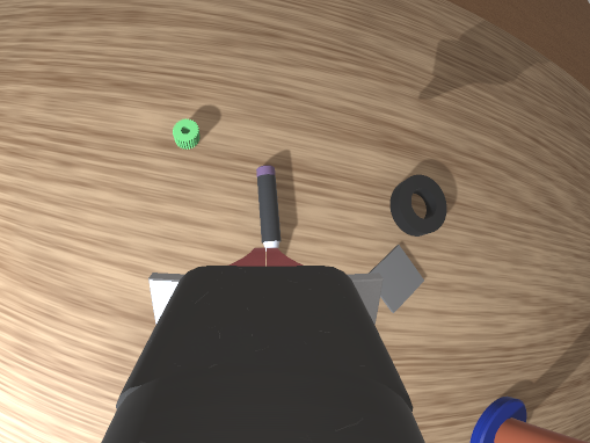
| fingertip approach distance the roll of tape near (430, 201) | 6 inches |
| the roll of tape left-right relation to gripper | right |
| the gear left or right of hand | left |
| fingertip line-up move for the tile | right: 5 inches; down: 3 inches |
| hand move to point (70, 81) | left: 9 inches; up: 5 inches; forward: 7 inches |
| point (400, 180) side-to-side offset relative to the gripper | right: 6 inches |
